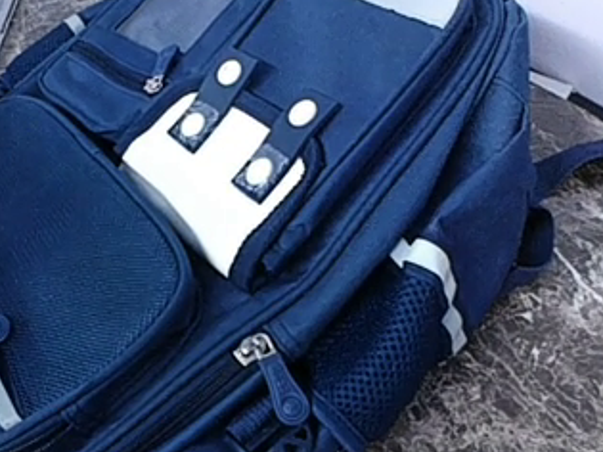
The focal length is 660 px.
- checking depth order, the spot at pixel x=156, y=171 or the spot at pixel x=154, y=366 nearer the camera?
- the spot at pixel x=154, y=366
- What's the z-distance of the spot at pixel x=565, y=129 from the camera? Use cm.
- about 41.3cm
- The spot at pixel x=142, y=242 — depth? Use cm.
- about 28.4cm
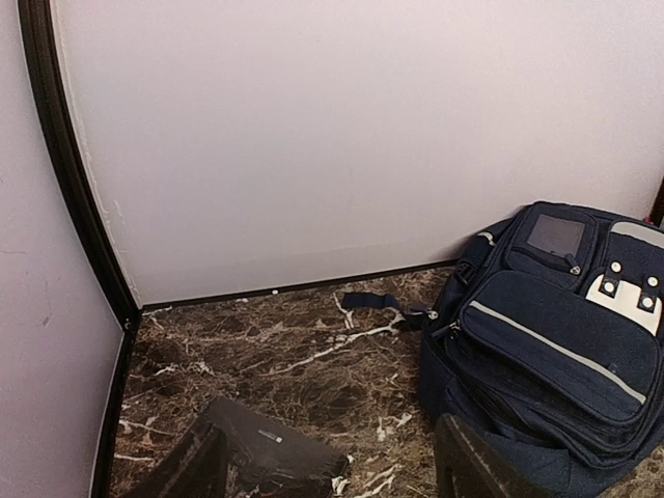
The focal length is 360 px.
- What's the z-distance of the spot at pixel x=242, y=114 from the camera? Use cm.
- about 38.5cm
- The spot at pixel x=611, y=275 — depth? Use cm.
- about 36.4cm
